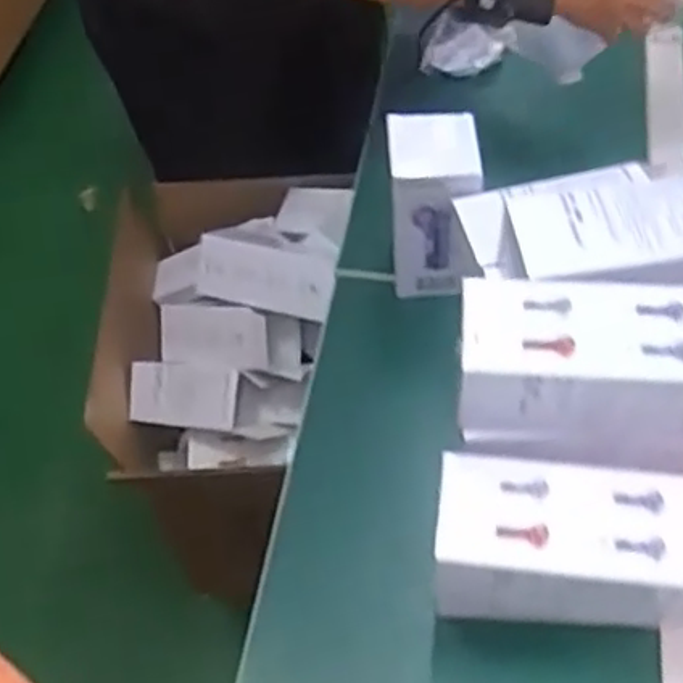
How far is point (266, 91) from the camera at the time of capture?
42.99 inches

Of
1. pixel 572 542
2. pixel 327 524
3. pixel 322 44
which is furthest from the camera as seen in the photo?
pixel 322 44

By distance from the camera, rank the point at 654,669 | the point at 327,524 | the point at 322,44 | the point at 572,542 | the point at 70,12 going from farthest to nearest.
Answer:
the point at 70,12, the point at 322,44, the point at 327,524, the point at 654,669, the point at 572,542

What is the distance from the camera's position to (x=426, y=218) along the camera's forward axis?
2.531 ft

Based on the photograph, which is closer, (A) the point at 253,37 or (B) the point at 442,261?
(B) the point at 442,261

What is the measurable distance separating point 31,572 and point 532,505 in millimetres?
1233

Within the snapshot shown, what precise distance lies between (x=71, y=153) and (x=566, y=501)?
64.75 inches

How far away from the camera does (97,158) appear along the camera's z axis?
1971 mm

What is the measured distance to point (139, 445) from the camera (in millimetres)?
1154

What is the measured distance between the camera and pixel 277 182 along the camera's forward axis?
1214 millimetres

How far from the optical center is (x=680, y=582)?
0.558 metres

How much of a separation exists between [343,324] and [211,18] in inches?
15.31

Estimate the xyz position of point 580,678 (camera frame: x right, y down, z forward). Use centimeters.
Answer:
(17.5, 24.4, 68.7)

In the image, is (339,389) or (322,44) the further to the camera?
(322,44)

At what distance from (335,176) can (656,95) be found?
1.341 feet

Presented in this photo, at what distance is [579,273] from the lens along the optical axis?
602 millimetres

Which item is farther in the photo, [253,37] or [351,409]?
[253,37]

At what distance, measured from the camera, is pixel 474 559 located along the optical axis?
1.885ft

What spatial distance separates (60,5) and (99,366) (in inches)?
42.13

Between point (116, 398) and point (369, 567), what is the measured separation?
453mm

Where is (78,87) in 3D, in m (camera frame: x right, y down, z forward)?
(-0.546, -0.528, 1.917)

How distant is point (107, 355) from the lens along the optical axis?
1.099 meters

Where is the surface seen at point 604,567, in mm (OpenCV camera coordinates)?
(160, 136, 565)
